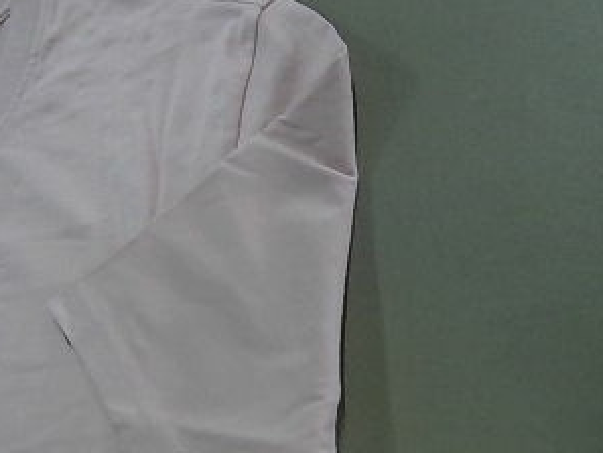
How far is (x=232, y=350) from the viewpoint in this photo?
36.6 cm

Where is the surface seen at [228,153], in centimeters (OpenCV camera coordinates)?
(-3.0, -3.0, 39.0)

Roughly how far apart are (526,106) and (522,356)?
0.09 meters

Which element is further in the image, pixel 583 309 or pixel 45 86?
pixel 45 86

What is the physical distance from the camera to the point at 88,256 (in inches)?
15.97

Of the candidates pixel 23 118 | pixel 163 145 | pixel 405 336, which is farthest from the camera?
pixel 23 118

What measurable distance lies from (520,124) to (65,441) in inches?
8.70

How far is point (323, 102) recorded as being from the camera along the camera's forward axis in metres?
0.38

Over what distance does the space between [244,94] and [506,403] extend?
0.547 feet

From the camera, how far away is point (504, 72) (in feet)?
1.16

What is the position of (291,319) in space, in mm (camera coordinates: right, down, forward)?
(-4, 36, 359)

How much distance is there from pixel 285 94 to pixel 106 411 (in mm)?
148

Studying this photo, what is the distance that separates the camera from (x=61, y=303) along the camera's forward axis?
1.328ft

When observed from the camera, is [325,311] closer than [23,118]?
Yes

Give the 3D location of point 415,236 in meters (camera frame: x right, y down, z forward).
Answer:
(0.042, 0.004, 0.350)

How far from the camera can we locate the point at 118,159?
16.26 inches

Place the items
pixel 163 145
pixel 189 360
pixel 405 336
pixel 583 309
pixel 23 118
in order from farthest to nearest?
pixel 23 118
pixel 163 145
pixel 189 360
pixel 405 336
pixel 583 309

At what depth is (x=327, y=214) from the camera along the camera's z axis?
1.196 feet

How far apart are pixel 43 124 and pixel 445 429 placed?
0.23 metres

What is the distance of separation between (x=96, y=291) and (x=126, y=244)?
2.4 centimetres

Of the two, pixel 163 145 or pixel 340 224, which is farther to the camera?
pixel 163 145

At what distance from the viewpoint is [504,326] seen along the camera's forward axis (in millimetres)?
328

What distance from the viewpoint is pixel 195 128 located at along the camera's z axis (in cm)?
40.0
